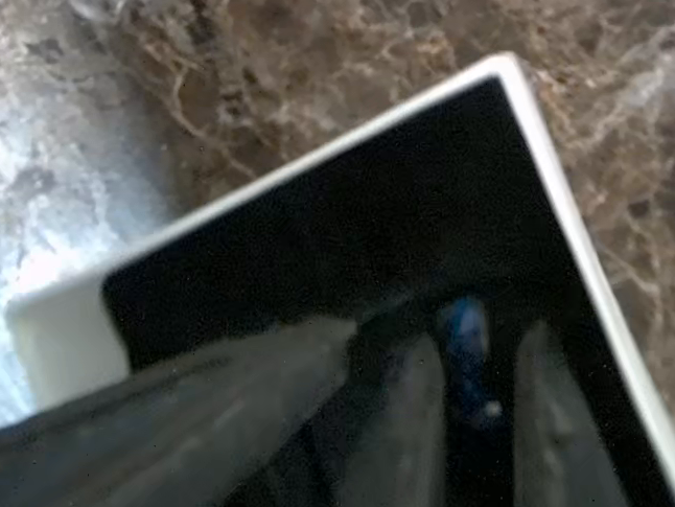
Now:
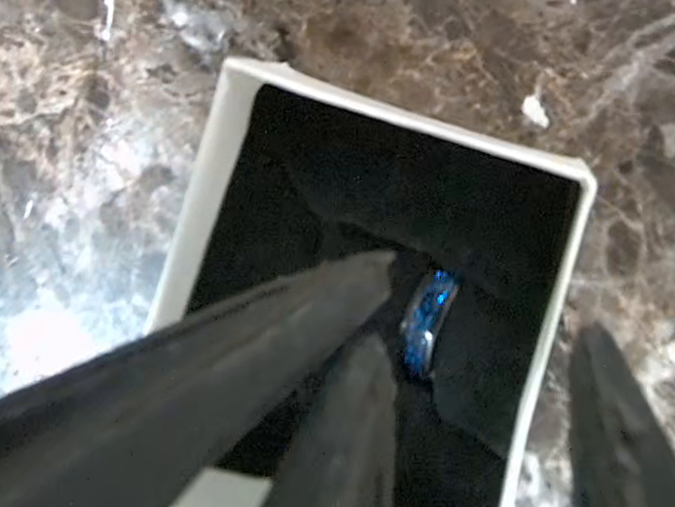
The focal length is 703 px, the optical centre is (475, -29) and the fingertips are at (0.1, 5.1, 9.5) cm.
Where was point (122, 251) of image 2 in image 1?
out of view
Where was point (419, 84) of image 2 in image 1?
[371, 82]
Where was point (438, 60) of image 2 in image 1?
[397, 52]
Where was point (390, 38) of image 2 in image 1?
[336, 20]
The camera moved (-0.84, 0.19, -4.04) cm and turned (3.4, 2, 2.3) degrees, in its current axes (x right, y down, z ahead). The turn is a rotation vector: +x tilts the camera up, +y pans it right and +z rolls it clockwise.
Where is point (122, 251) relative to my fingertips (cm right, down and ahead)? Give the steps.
Match in image 1: out of view, so can't triangulate
Estimated depth ≈ 16.0 cm
Right of the camera ≈ -8.1 cm
Down from the camera ≈ 5.9 cm
From the fingertips = (right, down, depth) - fingertips = (-8.1, 5.9, 16.0) - (0.1, 5.1, 9.5) = (-8.2, 0.8, 6.5) cm
Between the fingers? no
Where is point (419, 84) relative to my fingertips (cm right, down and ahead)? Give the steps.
Match in image 1: (371, 82)
Lens distortion: small
Without the rotation = (371, 82) rotated by (-3.4, -2, -2.3) degrees = (350, 131)
Parallax in x = 350 - 419 = -69 px
Pixels from centre = 350 - 475 = -125 px
Depth = (focal length · move right - pixels from centre · move ahead) / parallax = (703 · (-0.84) - (-125) · (-4.04)) / (-69) = (-590.52 - 505) / (-69) = -1095.52 / (-69) = 15.9 cm
Right of the camera ≈ -1.3 cm
Down from the camera ≈ 2.4 cm
From the fingertips = (right, down, depth) - fingertips = (-1.3, 2.4, 15.9) - (0.1, 5.1, 9.5) = (-1.4, -2.7, 6.4) cm
Between the fingers? no
